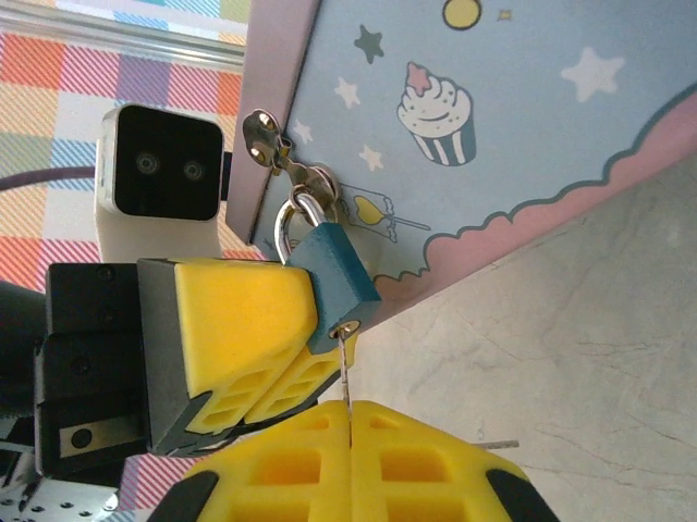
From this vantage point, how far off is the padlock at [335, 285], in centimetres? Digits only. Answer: 10.0
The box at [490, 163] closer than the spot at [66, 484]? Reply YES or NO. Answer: YES
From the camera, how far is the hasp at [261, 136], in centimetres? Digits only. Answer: 11.7
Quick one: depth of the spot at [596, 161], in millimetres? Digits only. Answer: 65
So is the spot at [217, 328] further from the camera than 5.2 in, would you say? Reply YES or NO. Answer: NO
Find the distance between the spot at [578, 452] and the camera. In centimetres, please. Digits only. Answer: 17.4
